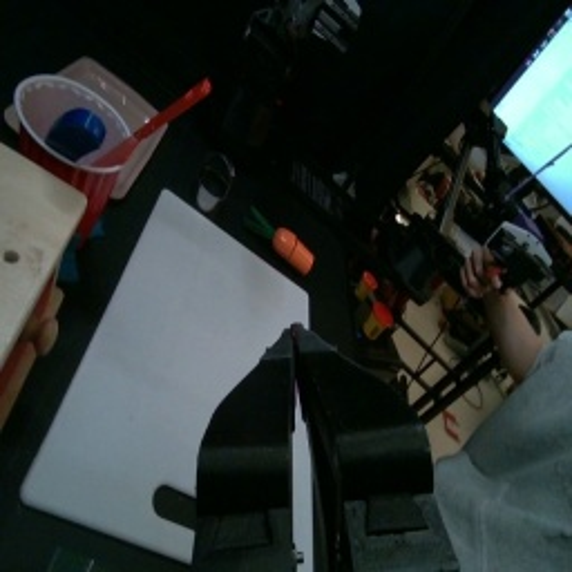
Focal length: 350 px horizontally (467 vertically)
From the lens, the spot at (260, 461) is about 2.8 inches away.
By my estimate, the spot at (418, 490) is 2.8 inches from the camera.
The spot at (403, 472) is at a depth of 2.8 inches.
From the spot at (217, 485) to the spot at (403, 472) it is 1.5 inches.
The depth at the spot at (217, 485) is 2.7 inches.
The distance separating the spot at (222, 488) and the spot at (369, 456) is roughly 1.2 inches.
